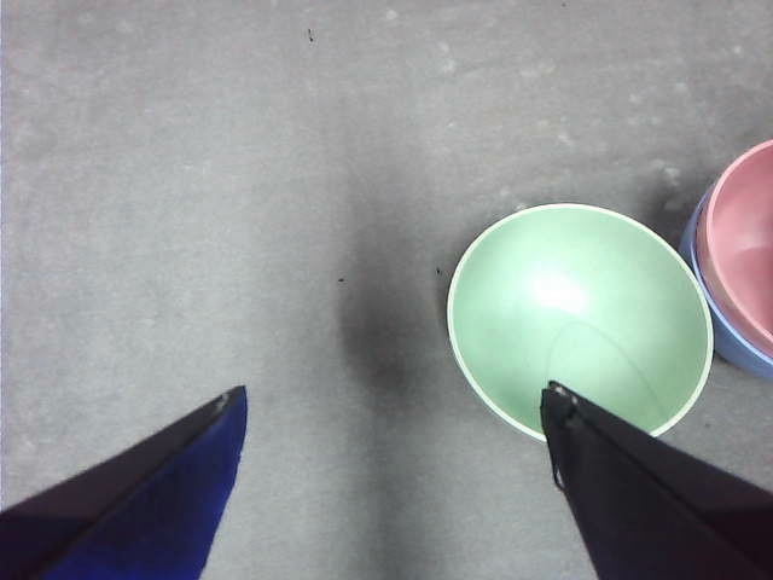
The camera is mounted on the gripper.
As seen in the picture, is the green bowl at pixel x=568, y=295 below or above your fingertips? Above.
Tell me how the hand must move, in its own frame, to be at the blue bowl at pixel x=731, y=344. Right 8.0in, then down 3.0in, then forward 7.3in.
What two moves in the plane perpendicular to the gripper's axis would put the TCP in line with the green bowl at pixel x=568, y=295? Right 4.8in, then down 2.7in.
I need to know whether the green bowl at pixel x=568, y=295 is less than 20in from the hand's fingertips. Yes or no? Yes.
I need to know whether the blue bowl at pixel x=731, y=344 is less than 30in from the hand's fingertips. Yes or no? Yes.
